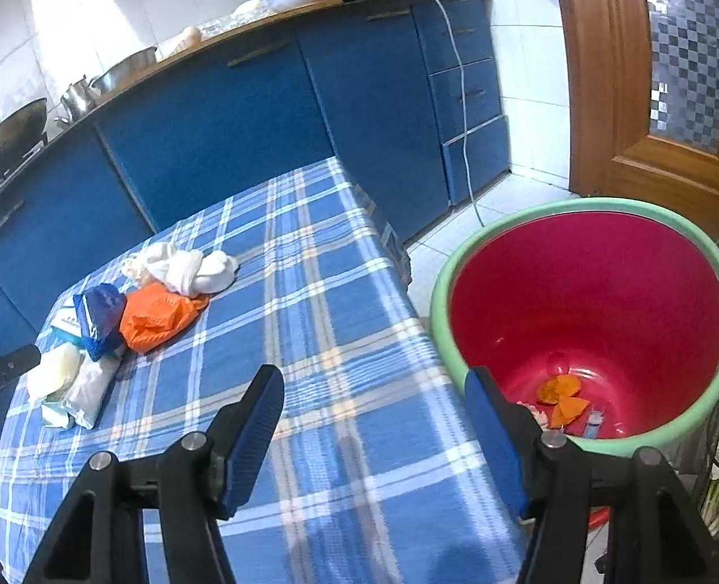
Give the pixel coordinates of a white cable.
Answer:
(465, 122)

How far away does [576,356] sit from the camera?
394 mm

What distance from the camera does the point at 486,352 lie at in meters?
0.36

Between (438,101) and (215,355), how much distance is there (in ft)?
3.33

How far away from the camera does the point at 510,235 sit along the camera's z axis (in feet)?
0.99

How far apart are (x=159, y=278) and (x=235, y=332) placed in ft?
0.33

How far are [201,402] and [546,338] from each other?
39.0 cm

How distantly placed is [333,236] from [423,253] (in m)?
0.86

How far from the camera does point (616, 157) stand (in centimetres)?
85.5

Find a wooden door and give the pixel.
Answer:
[664, 76]

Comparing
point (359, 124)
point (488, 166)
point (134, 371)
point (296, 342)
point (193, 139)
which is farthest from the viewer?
point (488, 166)

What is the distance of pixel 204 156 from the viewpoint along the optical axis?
64.0 centimetres

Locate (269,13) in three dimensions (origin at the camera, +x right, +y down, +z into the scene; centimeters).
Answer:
(-23.4, -68.0, 63.2)

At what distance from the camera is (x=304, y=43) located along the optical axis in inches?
25.19

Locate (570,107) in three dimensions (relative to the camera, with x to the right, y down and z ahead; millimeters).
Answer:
(709, -625, 899)

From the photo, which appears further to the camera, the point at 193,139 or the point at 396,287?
the point at 193,139

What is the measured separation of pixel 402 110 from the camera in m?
0.89

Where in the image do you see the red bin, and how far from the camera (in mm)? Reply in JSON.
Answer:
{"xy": [578, 206], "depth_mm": 280}

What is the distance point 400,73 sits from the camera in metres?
0.82

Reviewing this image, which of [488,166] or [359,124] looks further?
[488,166]
